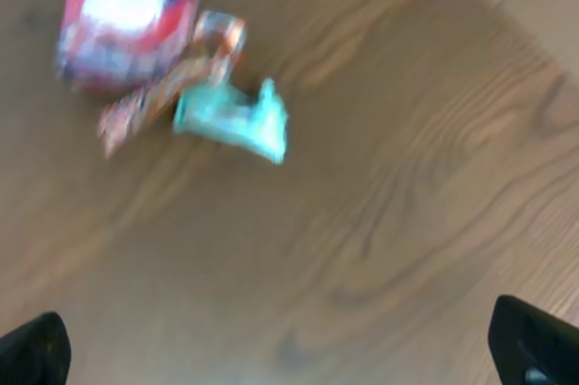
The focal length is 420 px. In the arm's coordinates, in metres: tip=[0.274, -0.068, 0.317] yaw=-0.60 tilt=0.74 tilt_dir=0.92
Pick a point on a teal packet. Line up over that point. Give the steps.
Teal packet: pixel (234, 118)
Going straight down, the gripper lands at: (251, 328)
Gap right in the image ≈ -0.022 m
Gap up in the image ≈ 0.198 m
Image right, in the arm's axes = (cos(yaw), sin(yaw)) = (cos(-0.60), sin(-0.60)) = (0.825, -0.565)
Image up, in the arm's axes = (-sin(yaw), cos(yaw)) = (0.565, 0.825)
Move = gap right × image right + gap up × image up = -0.022 × (0.825, -0.565) + 0.198 × (0.565, 0.825) = (0.094, 0.176) m
Goal = tip + move = (0.274, -0.068) + (0.094, 0.176) = (0.368, 0.108) m
Length of the move = √(0.094² + 0.176²) = 0.200 m
Lined up to begin with (within 0.02 m)? 0.200 ≥ 0.02, so no
